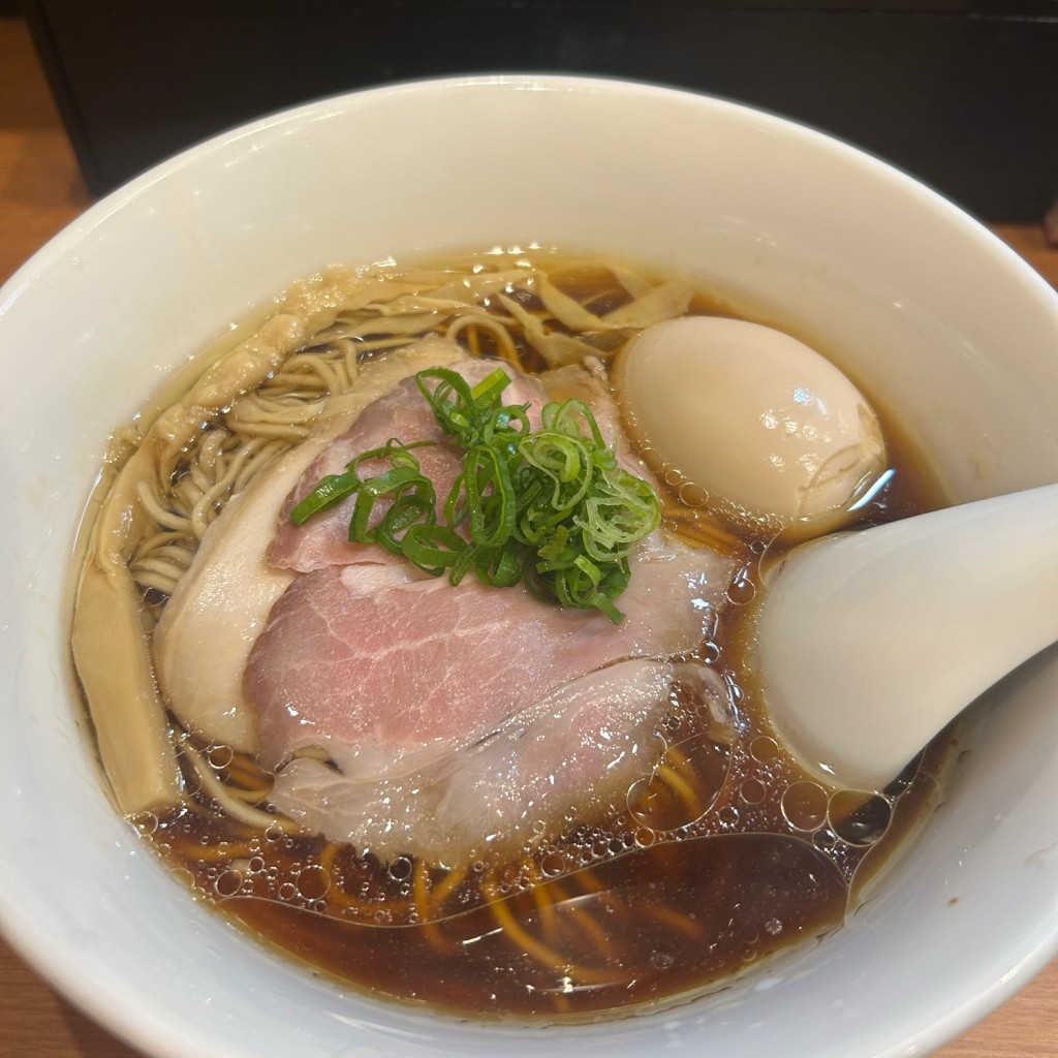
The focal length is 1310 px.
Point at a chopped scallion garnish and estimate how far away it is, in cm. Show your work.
Location: (502, 497)
Edges: (321, 478), (655, 526)
Span in the image = √((655 - 321)² + (526 - 478)²) = 337 px
True span ≈ 6.9 cm
Depth = focal length × true span / span in the image = 1310 × 6.9 / 337 = 26.8 cm
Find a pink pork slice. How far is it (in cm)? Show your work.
Location: (443, 641)
Edges: (249, 670), (727, 585)
Span in the image = √((727 - 249)² + (670 - 585)²) = 485 px
True span ≈ 9.8 cm
Depth = focal length × true span / span in the image = 1310 × 9.8 / 485 = 26.5 cm
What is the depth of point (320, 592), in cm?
26.7
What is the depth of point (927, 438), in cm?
30.8
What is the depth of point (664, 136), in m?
0.31
